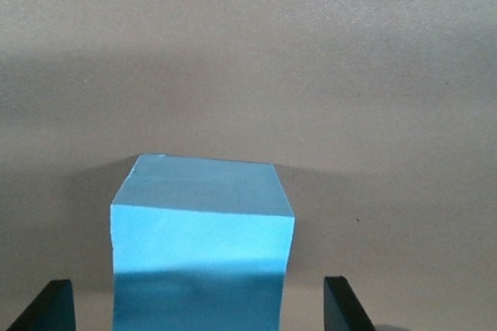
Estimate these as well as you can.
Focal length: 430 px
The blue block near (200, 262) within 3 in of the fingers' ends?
Yep.
